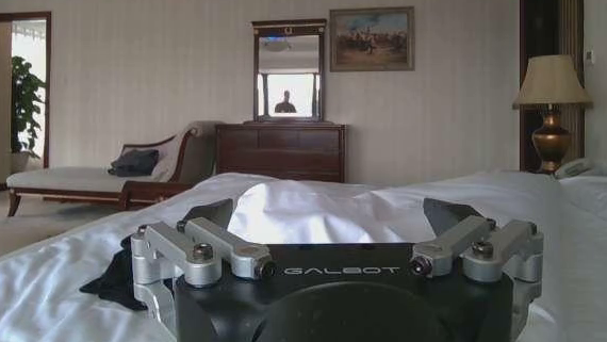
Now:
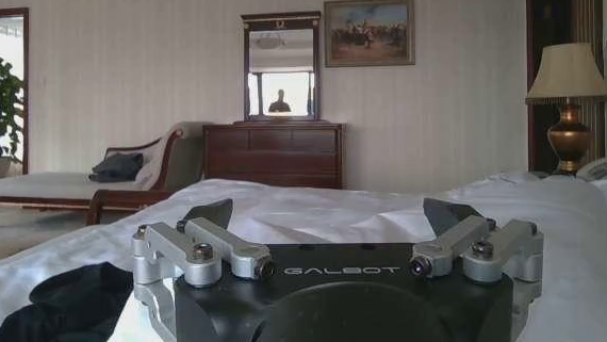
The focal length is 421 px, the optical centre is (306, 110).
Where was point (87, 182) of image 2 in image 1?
[107, 176]
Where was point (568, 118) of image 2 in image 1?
[550, 123]
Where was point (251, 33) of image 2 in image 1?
[261, 38]
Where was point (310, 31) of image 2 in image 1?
[316, 37]
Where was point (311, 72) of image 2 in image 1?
[316, 75]
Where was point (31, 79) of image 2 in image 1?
[52, 79]
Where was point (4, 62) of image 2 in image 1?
[24, 61]
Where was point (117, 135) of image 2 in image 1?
[133, 133]
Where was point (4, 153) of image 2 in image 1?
[23, 148]
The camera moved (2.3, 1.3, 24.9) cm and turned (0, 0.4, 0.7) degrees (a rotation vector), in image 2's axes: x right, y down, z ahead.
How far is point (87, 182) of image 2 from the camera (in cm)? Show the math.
Match in image 1: (107, 176)
Lens distortion: small
Without the rotation = (107, 176) rotated by (0, -0.4, -0.7) degrees = (104, 179)
Shift in x = 104 − 87 = 17 px
Pixels from centre = 104 − 306 = -202 px
Depth = (focal length × move right − pixels from centre × move ahead) / shift = (421 × 2.3 − (-202) × 24.9) / 17 = (968.3 − (-5029.8)) / 17 = 5998.1 / 17 = 352.8 cm
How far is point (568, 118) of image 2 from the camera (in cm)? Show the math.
Match in image 1: (550, 123)
Lens distortion: small
Without the rotation = (550, 123) rotated by (0, -0.4, -0.7) degrees = (546, 120)
Shift in x = 546 − 568 = -22 px
Pixels from centre = 546 − 306 = 240 px
Depth = (focal length × move right − pixels from centre × move ahead) / shift = (421 × 2.3 − 240 × 24.9) / (-22) = (968.3 − 5976) / (-22) = -5007.7 / (-22) = 227.6 cm
